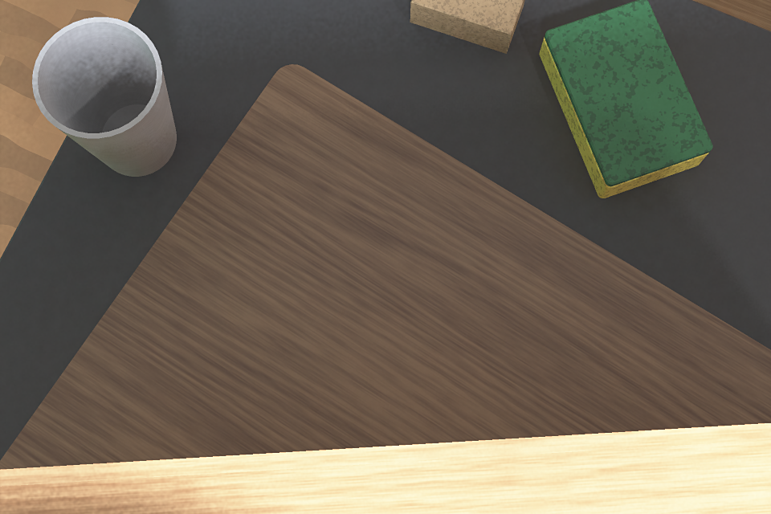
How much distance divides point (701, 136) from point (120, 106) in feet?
1.187

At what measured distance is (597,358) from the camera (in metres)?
0.692

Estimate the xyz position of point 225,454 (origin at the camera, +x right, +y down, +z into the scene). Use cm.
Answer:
(-9.5, 11.7, 67.9)

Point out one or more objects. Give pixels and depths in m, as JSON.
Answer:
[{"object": "cup", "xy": [108, 94], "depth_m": 0.706}]

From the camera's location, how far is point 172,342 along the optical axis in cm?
69.5

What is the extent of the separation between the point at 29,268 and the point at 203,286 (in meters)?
0.109

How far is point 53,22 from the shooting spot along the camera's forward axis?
1.634 meters

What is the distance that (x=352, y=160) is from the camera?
0.722 meters

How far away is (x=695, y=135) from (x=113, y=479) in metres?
0.504

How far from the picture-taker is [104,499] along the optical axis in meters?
0.273

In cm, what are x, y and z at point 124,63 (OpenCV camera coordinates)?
(-15.5, -11.5, 67.8)

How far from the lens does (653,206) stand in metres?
0.715

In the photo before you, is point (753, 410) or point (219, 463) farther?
point (753, 410)

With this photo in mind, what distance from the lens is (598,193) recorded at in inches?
28.03

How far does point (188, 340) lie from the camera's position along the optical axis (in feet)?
2.281

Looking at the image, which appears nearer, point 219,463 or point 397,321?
point 219,463

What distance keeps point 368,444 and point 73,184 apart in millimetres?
247

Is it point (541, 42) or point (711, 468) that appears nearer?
point (711, 468)
